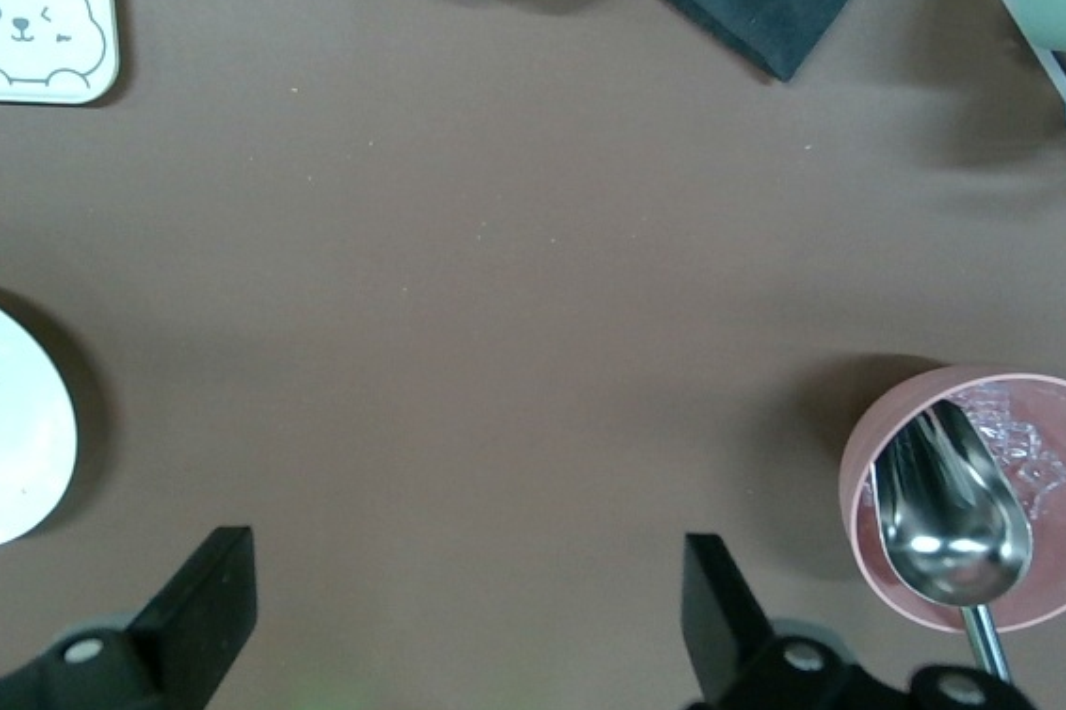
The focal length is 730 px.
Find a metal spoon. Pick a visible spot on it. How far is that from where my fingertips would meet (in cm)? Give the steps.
Where the fingertips would meet: pixel (474, 549), depth: about 16.4 cm
Metal spoon: pixel (955, 530), depth: about 52.2 cm
Forward = object depth - fingertip depth = 52.2 - 16.4 = 35.8 cm
Right of the fingertips: about 32.4 cm
Down from the fingertips: about 11.9 cm
Total distance = sqrt(forward^2 + right^2 + down^2) = sqrt(35.8^2 + 32.4^2 + 11.9^2) = 49.7 cm
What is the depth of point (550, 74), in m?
0.520
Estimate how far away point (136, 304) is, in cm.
56.4
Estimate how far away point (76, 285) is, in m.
0.561
